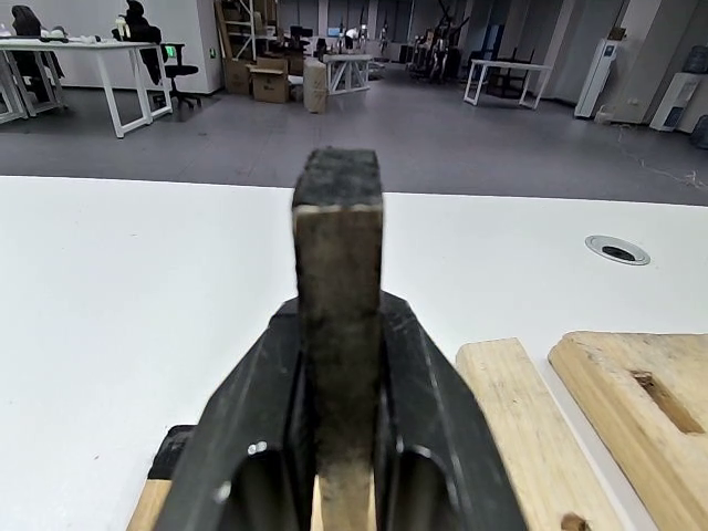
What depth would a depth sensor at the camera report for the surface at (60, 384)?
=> 17.5 centimeters
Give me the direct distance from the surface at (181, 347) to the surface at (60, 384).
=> 5.9 centimeters
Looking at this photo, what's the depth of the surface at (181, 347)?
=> 20.0 centimeters
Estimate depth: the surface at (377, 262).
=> 5.4 centimeters
